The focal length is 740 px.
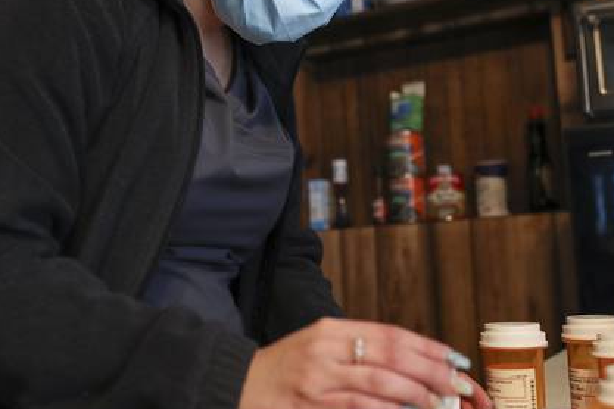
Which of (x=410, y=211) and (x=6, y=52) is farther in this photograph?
(x=410, y=211)

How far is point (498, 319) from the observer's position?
2032mm

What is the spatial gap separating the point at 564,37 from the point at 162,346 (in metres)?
1.97

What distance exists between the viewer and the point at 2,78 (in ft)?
1.92

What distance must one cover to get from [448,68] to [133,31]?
189cm

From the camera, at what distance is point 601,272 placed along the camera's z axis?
5.58 feet

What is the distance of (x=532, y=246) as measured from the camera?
1995mm

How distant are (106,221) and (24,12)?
0.20 meters

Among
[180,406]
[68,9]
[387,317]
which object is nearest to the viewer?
[180,406]

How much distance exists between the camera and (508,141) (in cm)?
237

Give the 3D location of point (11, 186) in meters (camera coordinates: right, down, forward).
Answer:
(-0.22, -0.01, 0.56)

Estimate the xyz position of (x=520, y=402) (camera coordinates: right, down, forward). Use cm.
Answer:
(22, 21, 80)

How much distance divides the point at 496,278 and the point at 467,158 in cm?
53

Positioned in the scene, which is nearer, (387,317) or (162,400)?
(162,400)

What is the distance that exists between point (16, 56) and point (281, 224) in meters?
0.45

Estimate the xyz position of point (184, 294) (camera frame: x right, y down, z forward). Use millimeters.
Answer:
(-129, 95, 789)

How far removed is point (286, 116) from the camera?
3.38 feet

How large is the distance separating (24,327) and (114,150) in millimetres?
210

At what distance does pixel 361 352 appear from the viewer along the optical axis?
559 mm

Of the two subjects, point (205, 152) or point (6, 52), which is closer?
point (6, 52)

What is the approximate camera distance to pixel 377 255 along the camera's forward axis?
86.6 inches

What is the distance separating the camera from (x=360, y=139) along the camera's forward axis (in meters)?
2.63

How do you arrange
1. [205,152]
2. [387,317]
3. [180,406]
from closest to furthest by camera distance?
[180,406] → [205,152] → [387,317]
